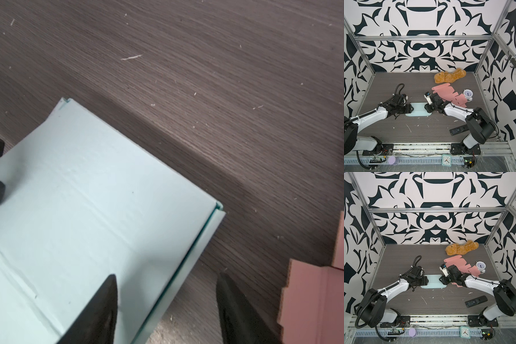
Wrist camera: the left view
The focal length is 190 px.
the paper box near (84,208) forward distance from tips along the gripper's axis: 3.7cm
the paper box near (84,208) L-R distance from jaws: left 5.1cm
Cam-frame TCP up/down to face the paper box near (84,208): up
